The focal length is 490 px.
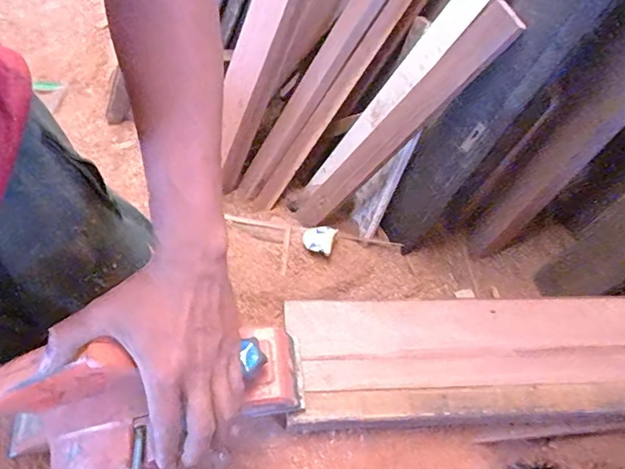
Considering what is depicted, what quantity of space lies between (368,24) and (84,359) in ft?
4.145

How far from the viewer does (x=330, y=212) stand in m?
1.473

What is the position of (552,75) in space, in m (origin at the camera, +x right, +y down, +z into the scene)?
(0.480, -0.319, 0.982)

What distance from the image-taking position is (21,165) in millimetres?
442

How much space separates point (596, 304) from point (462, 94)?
66.3 cm

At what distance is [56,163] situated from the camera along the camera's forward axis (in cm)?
47.5

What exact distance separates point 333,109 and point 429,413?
1.115 metres

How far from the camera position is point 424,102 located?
1.217 metres

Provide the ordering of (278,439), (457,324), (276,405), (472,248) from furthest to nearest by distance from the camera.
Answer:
1. (472,248)
2. (457,324)
3. (278,439)
4. (276,405)

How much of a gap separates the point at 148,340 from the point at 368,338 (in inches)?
10.28

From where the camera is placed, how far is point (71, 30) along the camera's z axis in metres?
1.942

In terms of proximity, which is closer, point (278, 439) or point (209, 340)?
point (209, 340)

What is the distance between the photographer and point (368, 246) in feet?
4.745

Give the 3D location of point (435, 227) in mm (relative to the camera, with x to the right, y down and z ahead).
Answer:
(339, -18, 1355)

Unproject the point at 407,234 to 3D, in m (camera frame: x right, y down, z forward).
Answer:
(0.269, 0.000, 1.398)

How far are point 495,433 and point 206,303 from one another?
14.55 inches

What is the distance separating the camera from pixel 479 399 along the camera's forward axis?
516 mm

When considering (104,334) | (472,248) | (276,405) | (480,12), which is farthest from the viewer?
(472,248)

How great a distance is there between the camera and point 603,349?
22.36 inches

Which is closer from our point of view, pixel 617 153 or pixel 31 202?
pixel 31 202

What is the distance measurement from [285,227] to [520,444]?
1.001 meters

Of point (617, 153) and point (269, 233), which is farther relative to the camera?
point (269, 233)

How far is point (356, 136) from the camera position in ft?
4.492
